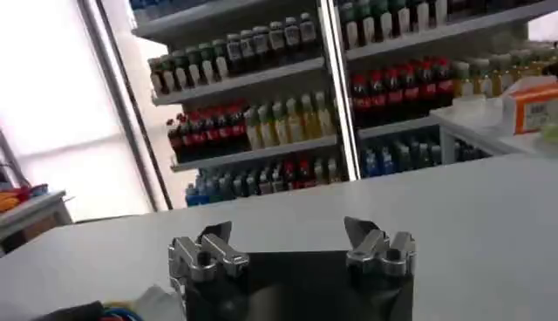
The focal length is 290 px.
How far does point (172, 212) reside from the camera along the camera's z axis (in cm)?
70.7

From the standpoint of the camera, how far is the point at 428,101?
1276 millimetres

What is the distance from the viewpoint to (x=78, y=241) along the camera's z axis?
2.198 feet

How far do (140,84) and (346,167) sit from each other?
1.651 meters

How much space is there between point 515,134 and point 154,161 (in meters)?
1.438

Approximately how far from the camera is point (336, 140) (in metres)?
1.356

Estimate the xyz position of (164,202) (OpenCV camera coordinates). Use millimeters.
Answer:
(-974, 302, 2377)

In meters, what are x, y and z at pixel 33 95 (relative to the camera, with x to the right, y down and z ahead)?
(-2.002, -0.567, 2.298)

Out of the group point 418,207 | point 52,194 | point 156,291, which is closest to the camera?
point 156,291

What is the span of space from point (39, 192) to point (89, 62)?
4.131 ft

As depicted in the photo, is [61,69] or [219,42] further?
[61,69]

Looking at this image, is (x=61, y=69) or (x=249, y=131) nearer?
(x=249, y=131)

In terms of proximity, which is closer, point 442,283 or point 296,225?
point 442,283

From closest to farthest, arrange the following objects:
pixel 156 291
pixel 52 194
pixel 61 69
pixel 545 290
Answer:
1. pixel 545 290
2. pixel 156 291
3. pixel 52 194
4. pixel 61 69

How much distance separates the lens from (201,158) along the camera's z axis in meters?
1.494

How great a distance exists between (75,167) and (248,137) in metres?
1.911

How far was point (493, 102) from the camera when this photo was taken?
1.000m

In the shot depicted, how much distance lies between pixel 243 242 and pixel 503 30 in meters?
1.702

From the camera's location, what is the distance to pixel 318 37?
130.0 centimetres

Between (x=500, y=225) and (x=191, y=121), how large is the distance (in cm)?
138.1

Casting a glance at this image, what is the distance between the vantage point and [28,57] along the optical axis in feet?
7.211

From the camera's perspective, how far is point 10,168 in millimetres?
2558

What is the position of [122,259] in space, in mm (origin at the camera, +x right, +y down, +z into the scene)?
(-299, 174, 535)
